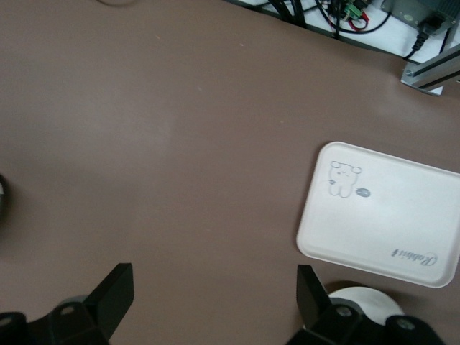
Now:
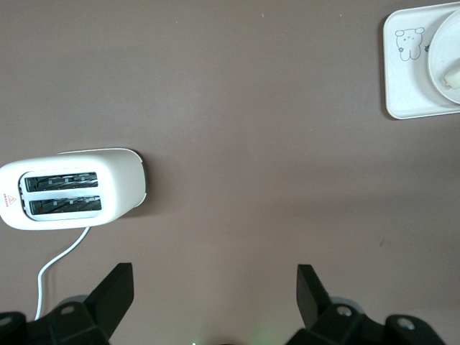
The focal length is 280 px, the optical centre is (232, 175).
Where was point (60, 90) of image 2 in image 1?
out of view
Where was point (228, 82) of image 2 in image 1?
[136, 143]
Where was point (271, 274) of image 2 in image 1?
out of view
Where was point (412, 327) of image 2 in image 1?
on the gripper
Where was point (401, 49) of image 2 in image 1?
[332, 182]
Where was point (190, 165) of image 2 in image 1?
[58, 217]
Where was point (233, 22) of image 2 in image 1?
[165, 84]
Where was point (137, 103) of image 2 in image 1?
[27, 127]
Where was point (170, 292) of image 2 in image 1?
out of view
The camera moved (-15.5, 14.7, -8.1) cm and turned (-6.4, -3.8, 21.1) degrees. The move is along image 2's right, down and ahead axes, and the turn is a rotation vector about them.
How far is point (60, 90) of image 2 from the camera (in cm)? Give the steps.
Same point in image 1: out of view, so can't triangulate
Depth by eye ~ 60.8 cm
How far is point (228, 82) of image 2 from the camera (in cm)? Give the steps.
Same point in image 1: (136, 143)
Lens distortion: small
Corrected for the turn = (136, 143) rotated by (6.4, 3.8, -21.1) degrees = (144, 146)
Parallax in x = 144 - 228 = -84 px
Pixels from centre = 144 - 232 = -88 px
Depth = (focal length * move right - pixels from centre * move ahead) / parallax = (280 * (-15.5) - (-88) * (-8.1)) / (-84) = (-4340 - 712.8) / (-84) = -5052.8 / (-84) = 60.2 cm
